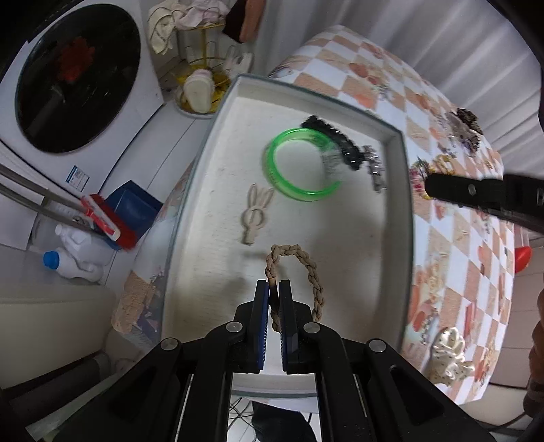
Prompt: How far off is the beige rabbit-shaped clip located at (255, 218) from the black hair clip located at (340, 146)?
Response: 12cm

Prompt: In this picture, how far from the camera is the beige rabbit-shaped clip located at (255, 218)?
Response: 18cm

Prompt: How far back from the lens is the white tray located at (401, 190)?
Response: 20cm

Prompt: What depth would a depth sensor at the camera report for the black hair clip located at (340, 146)?
Response: 21cm

Prompt: The silver clip located at (376, 170) is how far from the white tray located at (401, 190)?
Response: 4cm

Prompt: How far does the silver clip located at (376, 170) lie from the point of view of this shot?
Response: 22cm

